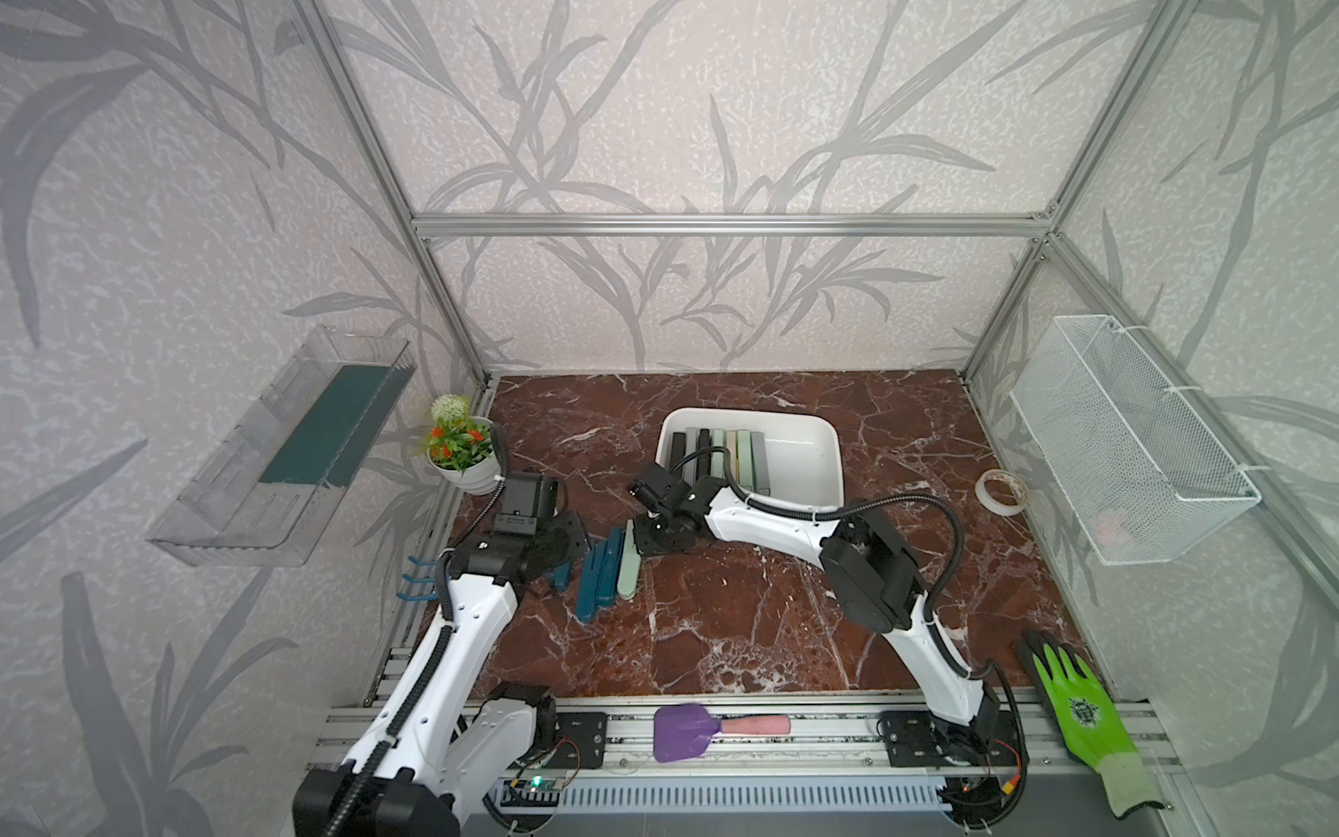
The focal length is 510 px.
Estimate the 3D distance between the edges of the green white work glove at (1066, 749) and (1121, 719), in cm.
10.1
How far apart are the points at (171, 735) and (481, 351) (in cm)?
81.9
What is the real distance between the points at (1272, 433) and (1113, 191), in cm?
45.6
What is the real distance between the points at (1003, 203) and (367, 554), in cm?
129.4
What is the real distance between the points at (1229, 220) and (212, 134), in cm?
125.4
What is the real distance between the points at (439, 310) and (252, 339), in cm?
44.9
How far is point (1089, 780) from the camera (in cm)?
71.2
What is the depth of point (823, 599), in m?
0.888
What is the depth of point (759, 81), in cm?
80.4
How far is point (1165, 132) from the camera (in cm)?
75.2
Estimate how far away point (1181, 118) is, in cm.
72.9
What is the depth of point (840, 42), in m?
0.764
